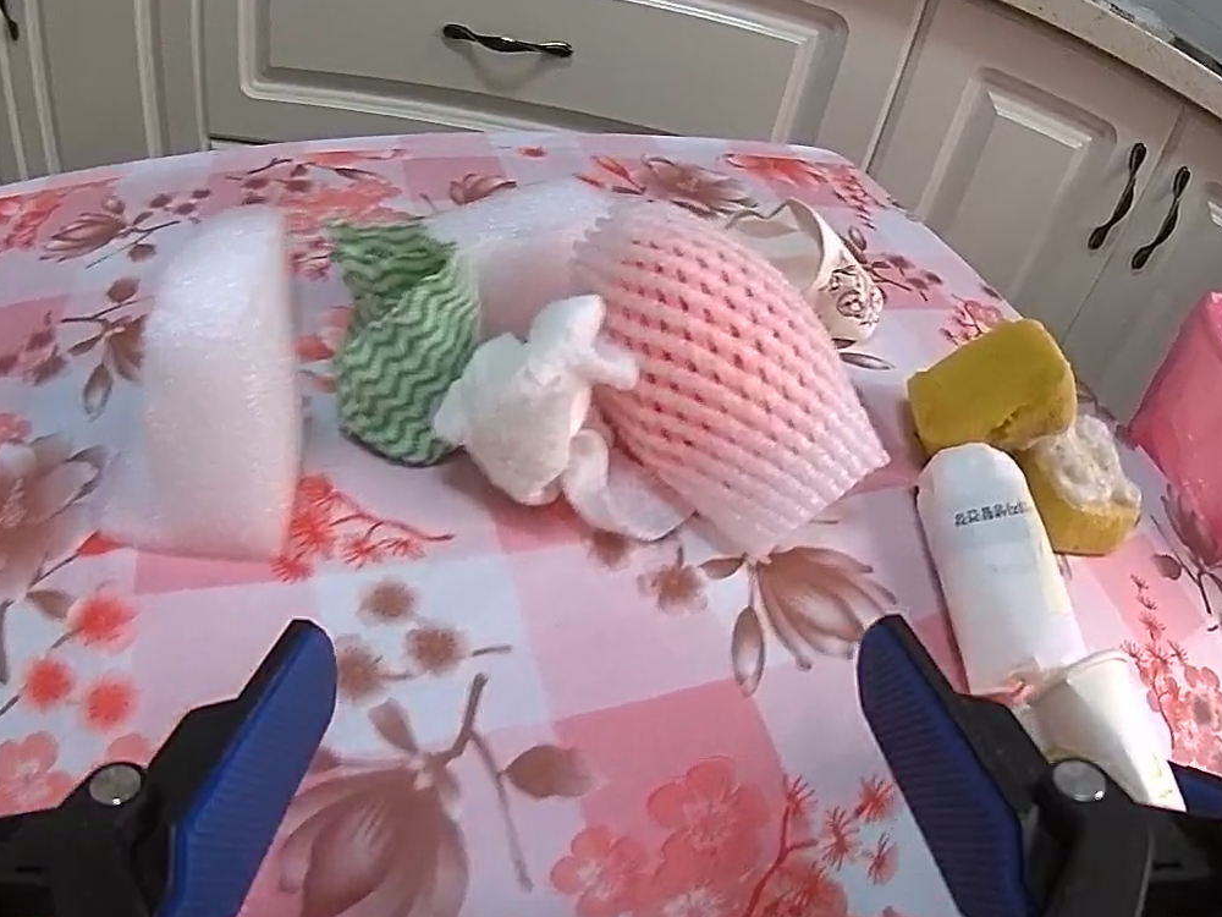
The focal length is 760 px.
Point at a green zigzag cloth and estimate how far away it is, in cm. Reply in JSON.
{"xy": [414, 302], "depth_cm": 20.4}
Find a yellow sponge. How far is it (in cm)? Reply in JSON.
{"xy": [1005, 391], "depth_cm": 26.2}
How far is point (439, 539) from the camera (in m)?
0.225
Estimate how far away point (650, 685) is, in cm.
20.1
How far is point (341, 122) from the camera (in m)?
0.739
